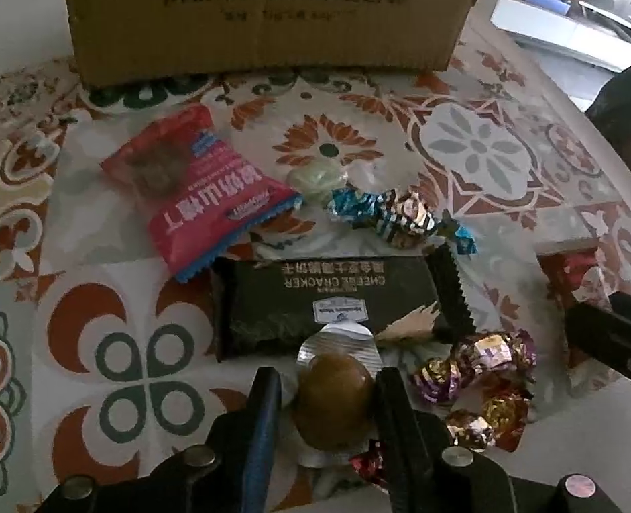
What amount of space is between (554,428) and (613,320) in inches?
1.91

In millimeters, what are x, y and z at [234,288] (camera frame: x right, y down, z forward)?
(-28, 11, 139)

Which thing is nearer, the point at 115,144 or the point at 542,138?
the point at 115,144

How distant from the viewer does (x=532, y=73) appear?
0.977 feet

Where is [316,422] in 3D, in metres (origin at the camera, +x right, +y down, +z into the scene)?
(0.000, 0.049, 0.114)

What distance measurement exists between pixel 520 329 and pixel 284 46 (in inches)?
7.40

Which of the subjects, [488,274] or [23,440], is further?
[488,274]

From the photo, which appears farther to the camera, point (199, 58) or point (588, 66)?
point (588, 66)

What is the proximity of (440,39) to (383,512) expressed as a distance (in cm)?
25.1

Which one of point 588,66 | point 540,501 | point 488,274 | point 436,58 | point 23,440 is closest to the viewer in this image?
point 540,501

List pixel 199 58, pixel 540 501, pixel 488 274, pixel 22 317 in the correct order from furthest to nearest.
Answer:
pixel 199 58, pixel 488 274, pixel 22 317, pixel 540 501

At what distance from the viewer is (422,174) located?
0.197 meters

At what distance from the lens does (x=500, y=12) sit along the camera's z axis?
170.6cm

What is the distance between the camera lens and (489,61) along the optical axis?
29.1cm

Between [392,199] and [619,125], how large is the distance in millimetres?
336

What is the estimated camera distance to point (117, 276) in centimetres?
14.5

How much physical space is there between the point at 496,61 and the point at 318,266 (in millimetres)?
268

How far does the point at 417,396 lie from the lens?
0.132 m

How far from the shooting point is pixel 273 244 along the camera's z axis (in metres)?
0.162

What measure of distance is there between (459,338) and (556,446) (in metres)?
0.062

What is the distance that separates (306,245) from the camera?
0.164 meters

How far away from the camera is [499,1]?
5.391 feet

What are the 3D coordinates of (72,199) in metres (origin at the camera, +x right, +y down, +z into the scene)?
(-0.110, -0.027, 0.163)
